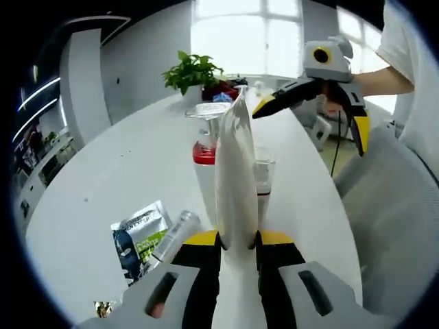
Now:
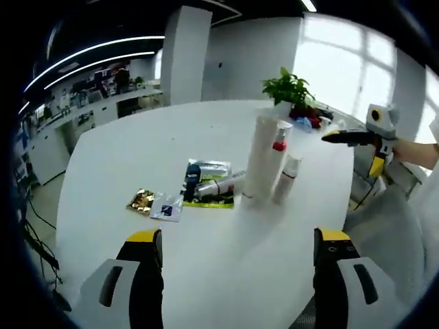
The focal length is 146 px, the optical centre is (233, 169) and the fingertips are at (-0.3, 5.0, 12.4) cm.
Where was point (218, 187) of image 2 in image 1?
[169, 257]
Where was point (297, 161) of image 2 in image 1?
[265, 166]
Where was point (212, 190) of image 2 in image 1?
[164, 266]
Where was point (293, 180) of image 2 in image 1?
[269, 196]
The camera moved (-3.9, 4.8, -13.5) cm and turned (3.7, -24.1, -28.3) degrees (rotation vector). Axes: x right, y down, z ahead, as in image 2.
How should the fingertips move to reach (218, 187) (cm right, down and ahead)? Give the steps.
In image 1: (169, 257)
Lens distortion: too large to triangulate
Depth by eye ≈ 29.4 cm
Right of the camera = (x - centre x) · depth / focal length = (218 - 233) · 29.4 / 146 = -3.0 cm
Down from the camera = (y - centre y) · depth / focal length = (187 - 169) · 29.4 / 146 = 3.6 cm
From the fingertips = (right, down, depth) - fingertips = (-3.0, 3.6, 29.4) - (-0.3, 5.0, 12.4) = (-2.7, -1.4, 17.0) cm
Would the fingertips close on that exact spot? no
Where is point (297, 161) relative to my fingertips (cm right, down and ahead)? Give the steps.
In image 1: (265, 166)
Lens distortion: small
With the camera's turn undone = (265, 166) rotated by (-3.7, 24.1, 28.3) degrees = (332, 212)
Disparity in y = 212 - 161 = 51 px
Pixels from centre = 212 - 169 = 43 px
Depth = (focal length · move down - pixels from centre · move ahead) / disparity = (146 · 4.8 - 43 · (-13.5)) / 51 = (700.8 - (-580.5)) / 51 = 1281.3 / 51 = 25.1 cm
Right of the camera ≈ 11.9 cm
Down from the camera ≈ -1.4 cm
From the fingertips = (right, down, depth) - fingertips = (11.9, -1.4, 25.1) - (-0.3, 5.0, 12.4) = (12.2, -6.4, 12.7) cm
Would the fingertips close on that exact spot? no
